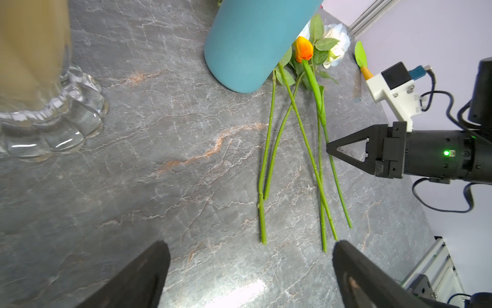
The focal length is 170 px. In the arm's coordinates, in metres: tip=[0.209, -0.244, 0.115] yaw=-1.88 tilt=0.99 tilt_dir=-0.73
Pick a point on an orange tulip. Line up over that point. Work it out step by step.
Orange tulip: pixel (304, 49)
Going straight down, the gripper lands at: (196, 240)
Offset right in the picture ≈ 0.147 m
Offset up in the picture ≈ 0.289 m
Picture right, in the arm's axes = (cos(yaw), sin(yaw)) = (cos(-1.88), sin(-1.88)) = (-0.304, -0.953)
Picture up, in the arm's axes = (-sin(yaw), cos(yaw)) = (0.953, -0.304)
Move = offset right * picture right + offset up * picture up = 0.147 * (-0.304, -0.953) + 0.289 * (0.953, -0.304) = (0.231, -0.228) m
Goal = tip + move = (0.209, -0.244) + (0.231, -0.228) = (0.440, -0.472) m
Length of the move = sqrt(0.231^2 + (-0.228)^2) = 0.325 m
Lined up to begin with (within 0.02 m)? 0.325 >= 0.02, so no
